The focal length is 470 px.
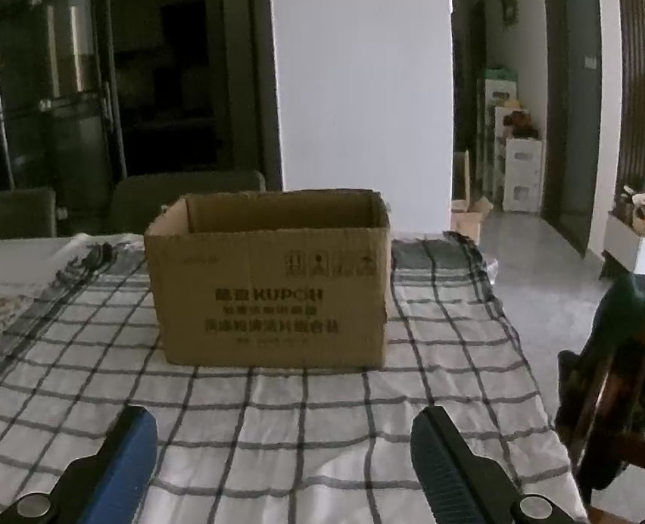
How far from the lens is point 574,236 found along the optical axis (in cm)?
287.7

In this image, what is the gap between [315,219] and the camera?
1.793ft

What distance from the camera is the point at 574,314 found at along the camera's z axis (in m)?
1.996

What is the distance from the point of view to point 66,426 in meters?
0.371

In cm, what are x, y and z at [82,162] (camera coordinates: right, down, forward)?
(-102.4, -44.2, 178.9)

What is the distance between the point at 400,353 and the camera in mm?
488

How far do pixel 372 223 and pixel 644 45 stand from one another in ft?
7.863

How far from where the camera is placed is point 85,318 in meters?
0.573

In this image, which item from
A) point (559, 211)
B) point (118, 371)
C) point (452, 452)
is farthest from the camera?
point (559, 211)

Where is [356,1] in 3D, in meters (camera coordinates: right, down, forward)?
(0.127, -0.857, 1.363)

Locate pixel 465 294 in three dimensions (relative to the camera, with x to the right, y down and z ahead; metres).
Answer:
(0.194, 0.043, 0.611)

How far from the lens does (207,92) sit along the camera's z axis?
1.724 m

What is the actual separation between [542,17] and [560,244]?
5.853ft

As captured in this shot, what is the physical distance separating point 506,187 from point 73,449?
3645mm

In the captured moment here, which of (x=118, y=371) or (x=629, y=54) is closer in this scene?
(x=118, y=371)

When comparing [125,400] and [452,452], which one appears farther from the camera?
[125,400]

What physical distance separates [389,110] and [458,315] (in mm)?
1096

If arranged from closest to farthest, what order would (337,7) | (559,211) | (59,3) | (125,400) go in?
(125,400) < (337,7) < (59,3) < (559,211)

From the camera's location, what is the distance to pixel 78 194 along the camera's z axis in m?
1.844

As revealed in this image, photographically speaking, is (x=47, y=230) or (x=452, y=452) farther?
(x=47, y=230)

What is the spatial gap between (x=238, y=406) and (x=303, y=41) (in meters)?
1.332

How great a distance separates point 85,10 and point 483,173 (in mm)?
3190

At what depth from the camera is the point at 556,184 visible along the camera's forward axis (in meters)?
3.251
